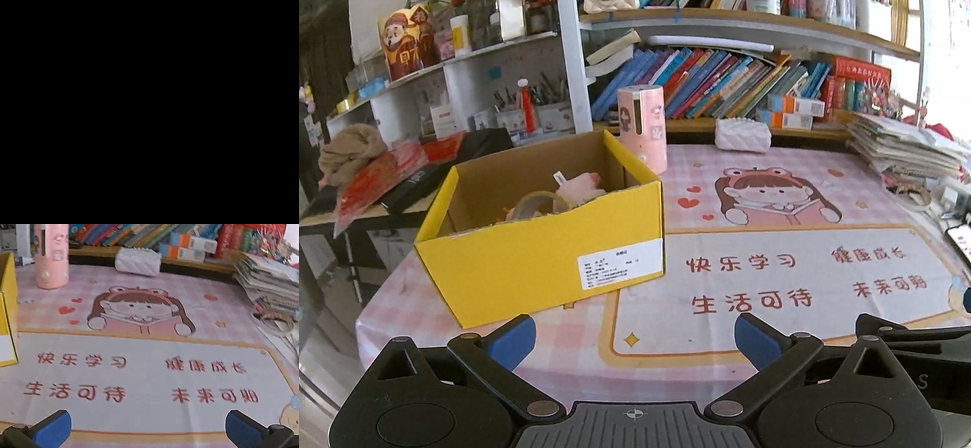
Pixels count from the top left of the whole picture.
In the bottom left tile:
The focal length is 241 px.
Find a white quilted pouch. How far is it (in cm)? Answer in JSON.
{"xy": [138, 261], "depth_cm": 60.4}
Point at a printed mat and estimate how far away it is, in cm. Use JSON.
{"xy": [143, 379], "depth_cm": 32.9}
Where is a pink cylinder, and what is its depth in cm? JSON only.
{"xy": [51, 254], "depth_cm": 46.5}
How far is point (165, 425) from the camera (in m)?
0.275
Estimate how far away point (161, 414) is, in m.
0.286
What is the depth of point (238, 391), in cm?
33.3
